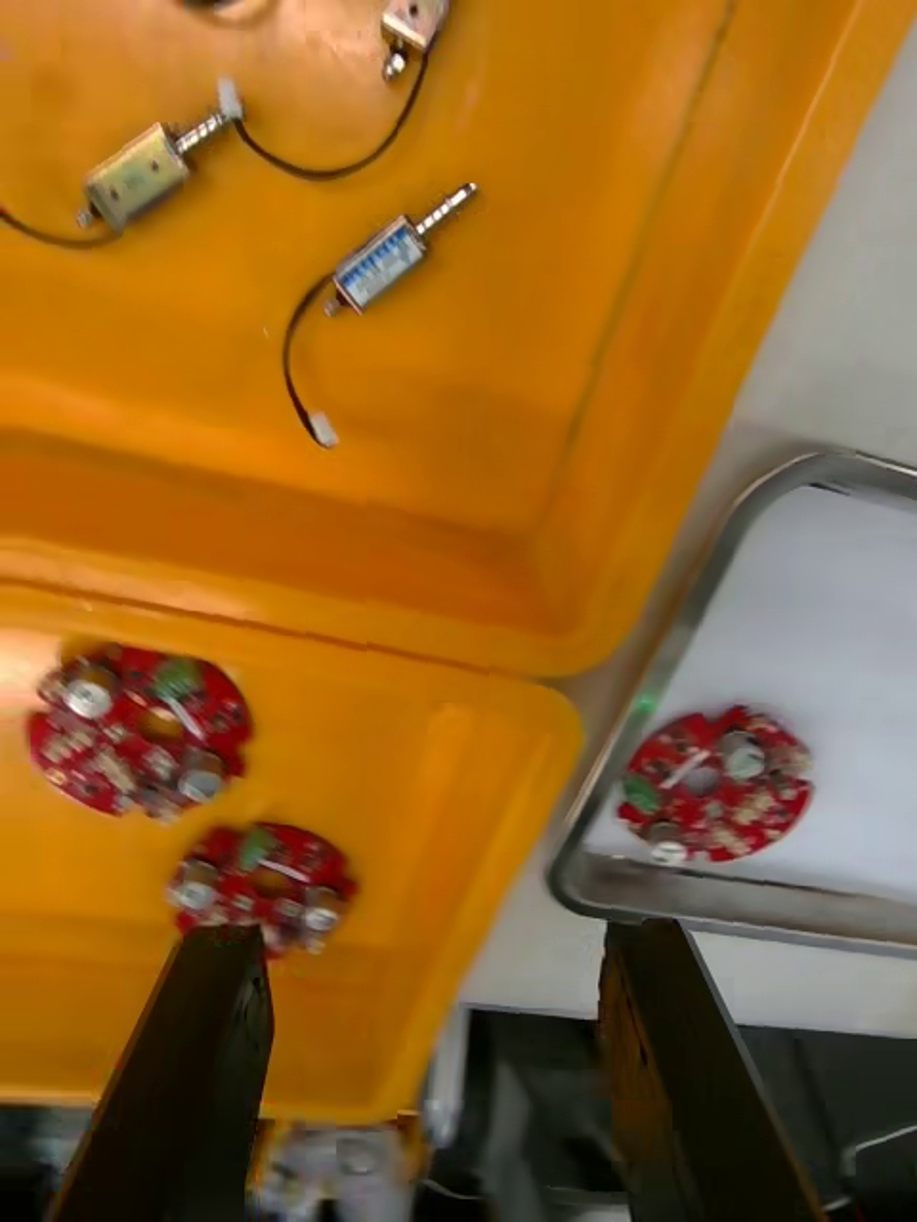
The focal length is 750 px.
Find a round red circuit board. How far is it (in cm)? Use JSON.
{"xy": [734, 783], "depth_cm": 36.2}
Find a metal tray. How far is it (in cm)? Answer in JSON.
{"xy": [577, 875], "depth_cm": 39.1}
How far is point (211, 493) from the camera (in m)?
0.269
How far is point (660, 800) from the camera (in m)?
0.368
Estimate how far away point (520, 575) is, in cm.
27.8
